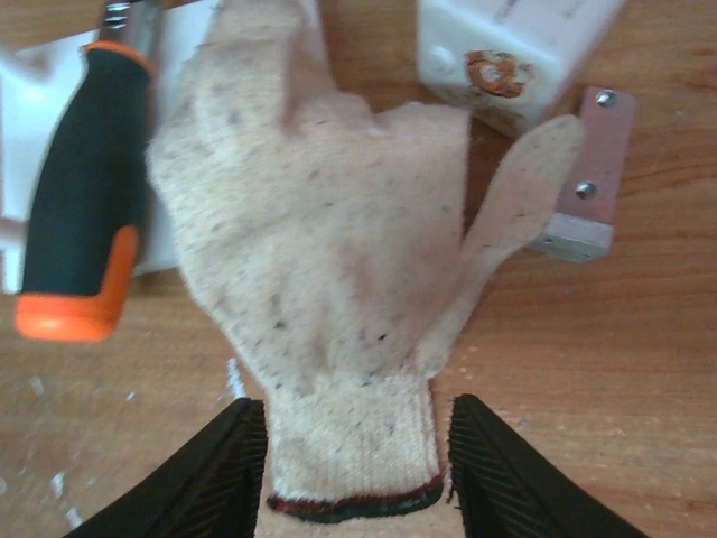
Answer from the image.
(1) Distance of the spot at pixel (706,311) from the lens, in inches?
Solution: I'd estimate 6.5 inches.
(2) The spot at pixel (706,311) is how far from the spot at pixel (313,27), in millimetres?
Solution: I'd say 197 millimetres.
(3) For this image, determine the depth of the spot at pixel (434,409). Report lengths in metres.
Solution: Looks like 0.173 metres.
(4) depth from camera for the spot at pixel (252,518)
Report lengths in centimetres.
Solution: 8.6 centimetres, roughly.
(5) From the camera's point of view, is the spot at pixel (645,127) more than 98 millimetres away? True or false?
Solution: true
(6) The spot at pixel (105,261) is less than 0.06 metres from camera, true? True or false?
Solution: false
